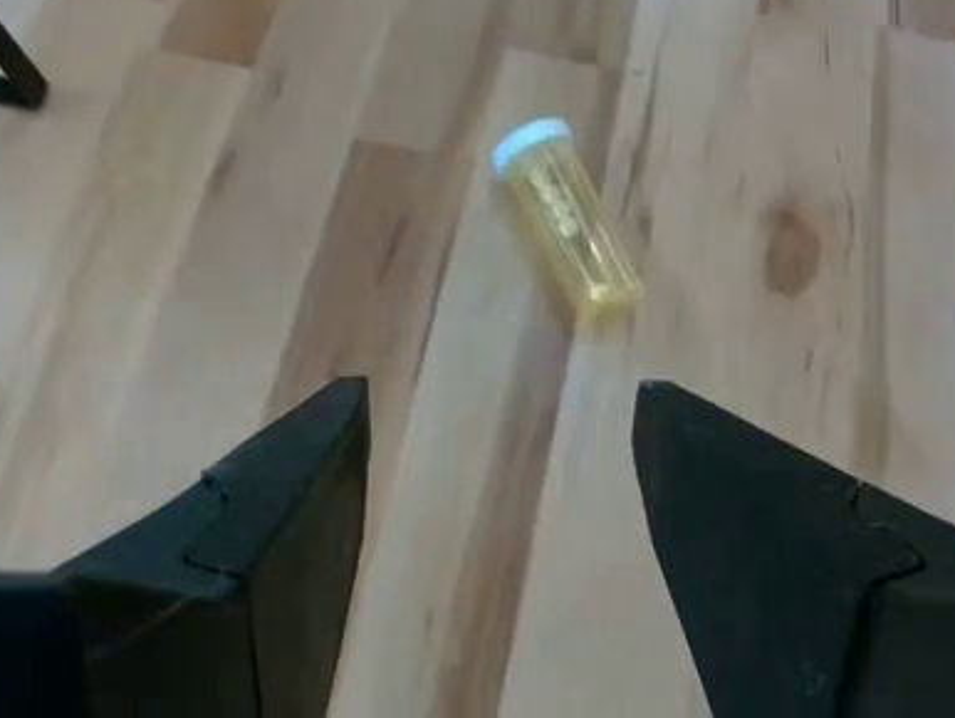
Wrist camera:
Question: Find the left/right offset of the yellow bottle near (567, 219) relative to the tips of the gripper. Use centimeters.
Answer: Around 2.9 centimeters to the right.

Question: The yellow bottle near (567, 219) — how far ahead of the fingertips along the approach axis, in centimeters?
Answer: 15.3 centimeters more.

